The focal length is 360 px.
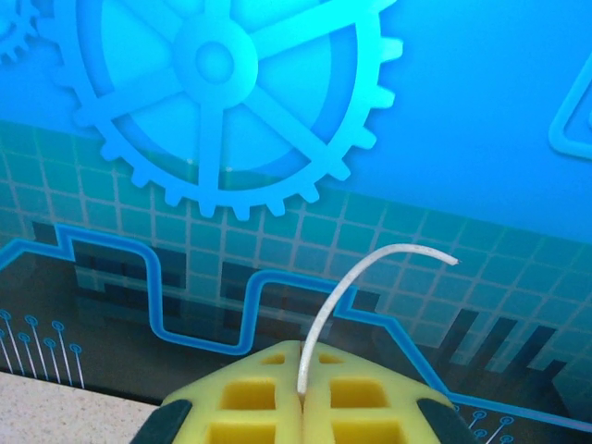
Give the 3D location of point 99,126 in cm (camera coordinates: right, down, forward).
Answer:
(-18.1, -9.1, 32.8)

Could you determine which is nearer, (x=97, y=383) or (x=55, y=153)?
(x=55, y=153)

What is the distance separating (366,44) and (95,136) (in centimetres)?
25.3

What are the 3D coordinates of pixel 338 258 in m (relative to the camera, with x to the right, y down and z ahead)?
(0.042, 0.034, 0.374)

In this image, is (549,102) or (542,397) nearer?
(549,102)

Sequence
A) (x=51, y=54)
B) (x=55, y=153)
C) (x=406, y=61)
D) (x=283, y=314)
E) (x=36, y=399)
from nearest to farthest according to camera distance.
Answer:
(x=406, y=61)
(x=51, y=54)
(x=55, y=153)
(x=283, y=314)
(x=36, y=399)

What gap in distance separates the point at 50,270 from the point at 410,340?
1.426ft

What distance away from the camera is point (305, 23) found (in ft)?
0.876

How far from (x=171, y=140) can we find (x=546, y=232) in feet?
1.159

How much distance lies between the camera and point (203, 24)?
275 millimetres

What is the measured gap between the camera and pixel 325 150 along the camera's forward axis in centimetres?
31.6

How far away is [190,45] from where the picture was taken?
0.284m

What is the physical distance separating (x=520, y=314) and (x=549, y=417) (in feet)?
0.634

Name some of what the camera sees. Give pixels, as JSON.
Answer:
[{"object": "pale cable", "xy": [352, 275]}]

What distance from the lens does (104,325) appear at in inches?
18.39

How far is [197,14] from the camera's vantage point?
0.272 m

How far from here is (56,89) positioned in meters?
0.314

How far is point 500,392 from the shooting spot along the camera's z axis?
0.449 metres
